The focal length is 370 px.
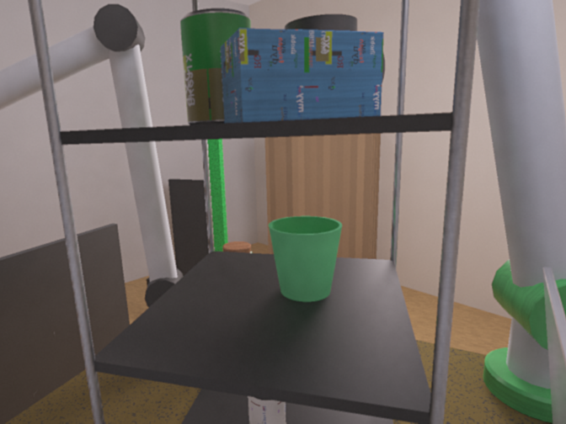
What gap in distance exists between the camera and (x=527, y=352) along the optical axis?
1.809 feet

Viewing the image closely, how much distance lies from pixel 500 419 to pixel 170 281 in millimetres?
508

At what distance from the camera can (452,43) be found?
256.8 centimetres

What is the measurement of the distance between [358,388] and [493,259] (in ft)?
8.879

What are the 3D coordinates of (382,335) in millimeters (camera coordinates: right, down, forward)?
(89, 113, 355)

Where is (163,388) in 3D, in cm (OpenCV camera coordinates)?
(-19.0, 27.9, 57.5)

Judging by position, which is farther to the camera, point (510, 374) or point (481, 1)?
point (510, 374)

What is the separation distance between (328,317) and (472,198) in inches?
101.63

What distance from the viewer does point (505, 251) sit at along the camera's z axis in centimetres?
258.2

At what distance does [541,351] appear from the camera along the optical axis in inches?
21.24

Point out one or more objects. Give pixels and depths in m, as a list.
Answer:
- cup (305,255): 0.399 m
- box (301,74): 0.314 m

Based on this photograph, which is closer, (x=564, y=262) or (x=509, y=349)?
(x=564, y=262)

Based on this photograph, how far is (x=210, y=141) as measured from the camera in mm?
1957

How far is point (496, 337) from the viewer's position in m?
2.408

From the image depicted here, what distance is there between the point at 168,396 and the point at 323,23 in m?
0.549

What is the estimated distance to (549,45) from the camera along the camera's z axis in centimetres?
45.5

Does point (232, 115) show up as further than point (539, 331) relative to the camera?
No

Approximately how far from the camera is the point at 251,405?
43.7 centimetres
